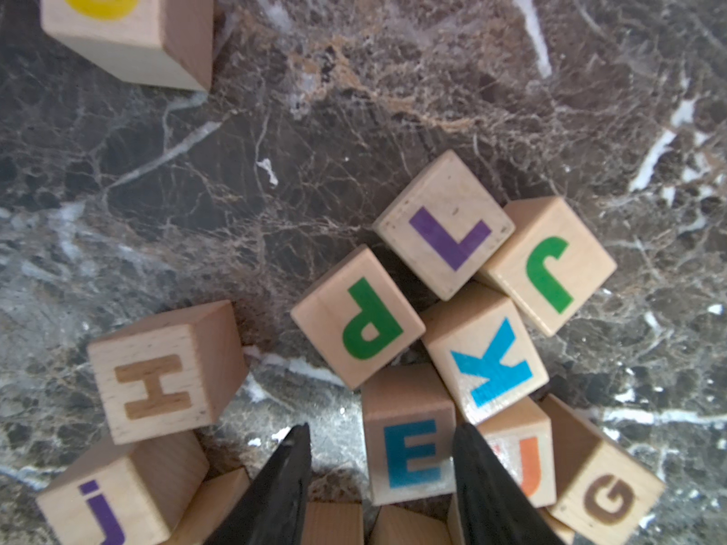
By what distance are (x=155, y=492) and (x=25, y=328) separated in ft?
0.250

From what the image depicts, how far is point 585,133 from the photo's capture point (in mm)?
112

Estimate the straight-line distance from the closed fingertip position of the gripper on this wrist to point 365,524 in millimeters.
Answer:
62

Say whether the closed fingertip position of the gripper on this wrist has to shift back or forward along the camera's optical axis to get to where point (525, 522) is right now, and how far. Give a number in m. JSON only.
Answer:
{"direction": "back", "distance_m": 0.038}

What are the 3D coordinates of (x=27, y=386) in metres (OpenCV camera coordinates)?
(-0.125, 0.040, 0.121)

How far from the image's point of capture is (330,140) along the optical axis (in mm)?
111

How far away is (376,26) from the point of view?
106mm

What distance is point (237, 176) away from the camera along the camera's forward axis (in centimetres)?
11.2

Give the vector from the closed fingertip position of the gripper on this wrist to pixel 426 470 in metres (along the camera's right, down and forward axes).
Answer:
(0.016, 0.010, 0.001)

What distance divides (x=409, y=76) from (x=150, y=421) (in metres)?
0.134

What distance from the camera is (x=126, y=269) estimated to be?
0.116m

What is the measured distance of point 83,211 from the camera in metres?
0.112

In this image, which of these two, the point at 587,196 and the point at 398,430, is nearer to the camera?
the point at 398,430

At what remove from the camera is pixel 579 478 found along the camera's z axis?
99 millimetres

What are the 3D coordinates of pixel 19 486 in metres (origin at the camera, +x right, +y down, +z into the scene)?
(-0.133, 0.078, 0.126)

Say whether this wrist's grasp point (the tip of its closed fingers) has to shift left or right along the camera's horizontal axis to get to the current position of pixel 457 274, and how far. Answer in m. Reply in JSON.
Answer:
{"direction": "right", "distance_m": 0.023}

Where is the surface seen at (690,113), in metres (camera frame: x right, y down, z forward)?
(0.128, -0.058, 0.112)

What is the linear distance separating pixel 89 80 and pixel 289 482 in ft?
0.448

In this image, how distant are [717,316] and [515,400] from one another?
10.9 cm

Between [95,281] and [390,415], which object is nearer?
[390,415]

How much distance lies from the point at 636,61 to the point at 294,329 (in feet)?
0.531

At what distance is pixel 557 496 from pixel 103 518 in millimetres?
143

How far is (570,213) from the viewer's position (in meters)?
0.087

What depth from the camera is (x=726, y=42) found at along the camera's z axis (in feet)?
0.358
